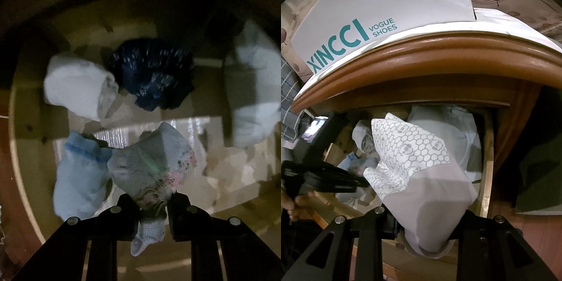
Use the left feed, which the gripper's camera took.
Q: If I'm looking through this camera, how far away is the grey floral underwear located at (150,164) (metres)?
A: 0.096 metres.
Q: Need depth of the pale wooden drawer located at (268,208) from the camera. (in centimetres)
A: 14.9 centimetres.
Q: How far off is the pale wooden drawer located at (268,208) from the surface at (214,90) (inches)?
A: 8.6 inches.
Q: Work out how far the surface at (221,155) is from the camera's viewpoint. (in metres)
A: 0.166 metres.
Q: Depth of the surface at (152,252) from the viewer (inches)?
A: 6.0 inches.
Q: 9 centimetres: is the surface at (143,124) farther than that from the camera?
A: Yes.
